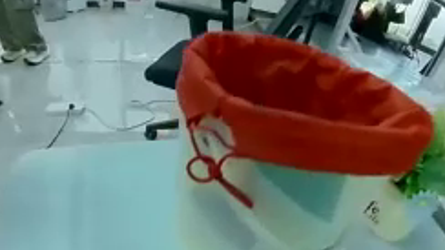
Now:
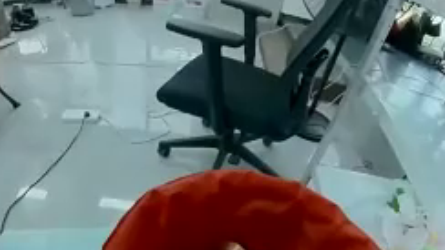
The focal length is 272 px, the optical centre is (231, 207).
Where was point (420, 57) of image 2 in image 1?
[387, 44]
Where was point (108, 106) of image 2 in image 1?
[89, 100]
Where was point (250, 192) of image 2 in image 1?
[275, 53]
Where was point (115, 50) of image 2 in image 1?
[90, 50]
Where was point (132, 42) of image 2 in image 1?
[106, 43]
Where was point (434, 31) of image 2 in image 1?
[399, 19]
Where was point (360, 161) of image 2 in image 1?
hidden
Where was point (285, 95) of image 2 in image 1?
hidden
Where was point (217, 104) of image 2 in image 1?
hidden
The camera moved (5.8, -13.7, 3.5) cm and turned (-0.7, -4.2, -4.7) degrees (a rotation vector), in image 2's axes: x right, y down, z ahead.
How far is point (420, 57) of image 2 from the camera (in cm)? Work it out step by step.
Same point in image 1: (387, 44)
Lens distortion: too large to triangulate
Depth: about 331.7 cm
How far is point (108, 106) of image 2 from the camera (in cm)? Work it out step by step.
Same point in image 1: (89, 100)
Lens distortion: too large to triangulate
Depth: about 155.8 cm
